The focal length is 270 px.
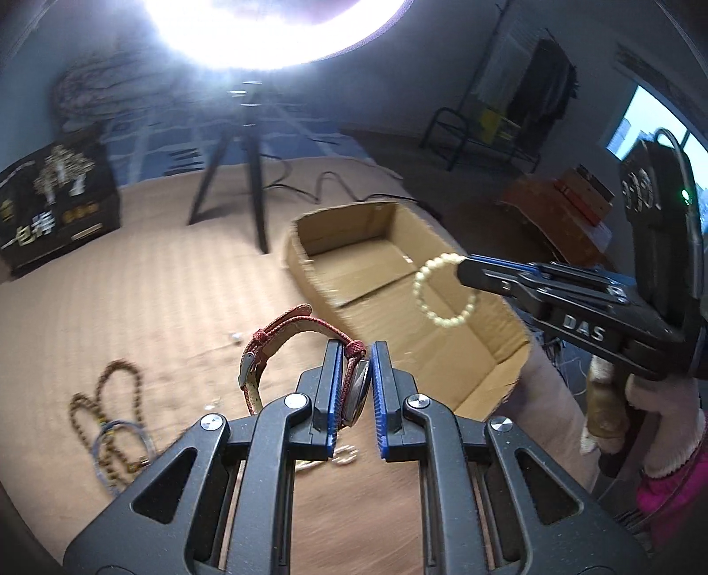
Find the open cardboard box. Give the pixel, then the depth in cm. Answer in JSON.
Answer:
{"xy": [509, 367], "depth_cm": 25.1}

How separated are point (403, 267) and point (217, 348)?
0.806ft

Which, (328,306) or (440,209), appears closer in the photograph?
(328,306)

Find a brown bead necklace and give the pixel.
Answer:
[115,398]

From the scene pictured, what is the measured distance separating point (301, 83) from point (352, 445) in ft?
5.425

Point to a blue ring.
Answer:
(120, 447)

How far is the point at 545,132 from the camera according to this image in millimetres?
1659

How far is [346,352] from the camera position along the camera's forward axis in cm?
11.4

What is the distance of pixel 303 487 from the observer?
168mm

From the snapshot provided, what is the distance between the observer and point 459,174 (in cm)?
162.9

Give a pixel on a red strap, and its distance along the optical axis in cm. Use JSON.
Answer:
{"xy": [283, 336], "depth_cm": 11.8}

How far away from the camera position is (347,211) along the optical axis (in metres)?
0.316

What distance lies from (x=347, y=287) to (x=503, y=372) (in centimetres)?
20.1

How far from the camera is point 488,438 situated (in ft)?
0.202

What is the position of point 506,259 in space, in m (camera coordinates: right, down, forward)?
(0.691, -0.092, 1.110)

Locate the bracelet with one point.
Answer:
(445,290)

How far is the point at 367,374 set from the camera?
10.7cm

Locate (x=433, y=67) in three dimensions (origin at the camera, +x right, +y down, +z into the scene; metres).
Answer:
(0.544, -1.467, 1.407)

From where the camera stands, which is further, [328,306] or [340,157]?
[340,157]

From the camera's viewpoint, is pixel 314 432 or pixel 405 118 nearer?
pixel 314 432

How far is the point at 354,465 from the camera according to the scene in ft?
0.626

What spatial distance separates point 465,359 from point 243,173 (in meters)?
0.440
